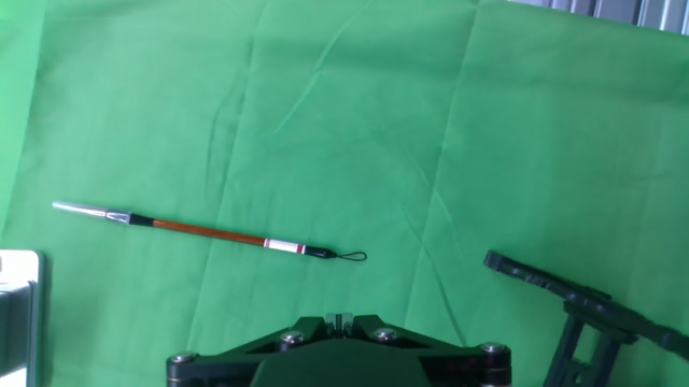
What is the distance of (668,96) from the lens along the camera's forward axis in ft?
1.395

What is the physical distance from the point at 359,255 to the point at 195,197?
0.153 metres

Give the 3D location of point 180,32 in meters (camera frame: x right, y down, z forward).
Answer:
(-0.148, -0.138, 0.431)

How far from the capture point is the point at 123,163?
1.413 ft

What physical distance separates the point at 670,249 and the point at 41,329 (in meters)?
0.553

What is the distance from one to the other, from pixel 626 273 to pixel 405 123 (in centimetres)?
23.2

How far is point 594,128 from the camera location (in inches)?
16.77

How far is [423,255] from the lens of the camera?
42.7 centimetres

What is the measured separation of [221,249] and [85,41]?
220mm

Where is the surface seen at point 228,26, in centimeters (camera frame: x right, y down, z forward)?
(-10.5, -14.4, 43.0)

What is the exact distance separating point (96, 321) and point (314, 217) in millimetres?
212

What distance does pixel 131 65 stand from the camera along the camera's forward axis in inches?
16.97

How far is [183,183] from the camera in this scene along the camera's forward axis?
16.94 inches

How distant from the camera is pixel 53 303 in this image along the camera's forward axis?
0.429 meters

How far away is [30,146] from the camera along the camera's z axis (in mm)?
431

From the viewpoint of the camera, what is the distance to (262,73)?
0.430 m

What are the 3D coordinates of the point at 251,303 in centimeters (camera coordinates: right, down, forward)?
(-8.5, 10.1, 42.8)

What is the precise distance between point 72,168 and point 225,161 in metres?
0.134
